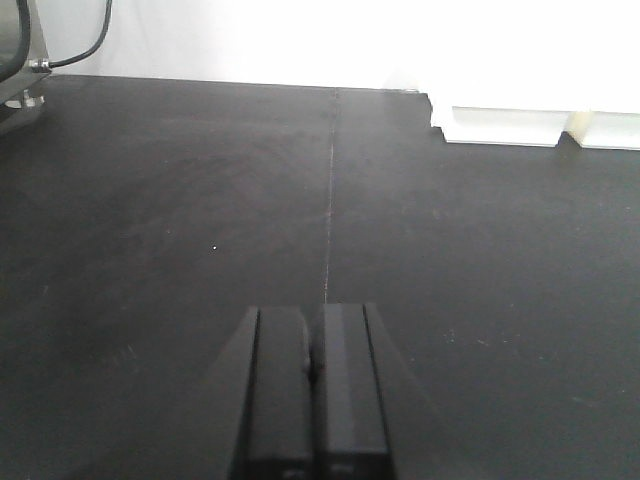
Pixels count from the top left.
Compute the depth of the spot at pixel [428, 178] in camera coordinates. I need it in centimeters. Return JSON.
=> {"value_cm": 51.6}
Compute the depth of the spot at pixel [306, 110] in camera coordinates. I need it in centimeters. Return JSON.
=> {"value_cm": 67.8}
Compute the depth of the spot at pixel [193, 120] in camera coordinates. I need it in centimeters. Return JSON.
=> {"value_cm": 63.6}
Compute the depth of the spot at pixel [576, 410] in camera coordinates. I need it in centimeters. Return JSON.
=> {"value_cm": 28.2}
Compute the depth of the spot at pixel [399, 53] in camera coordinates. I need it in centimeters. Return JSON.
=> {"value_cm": 75.2}
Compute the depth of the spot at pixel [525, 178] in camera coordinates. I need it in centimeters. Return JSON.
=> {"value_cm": 52.3}
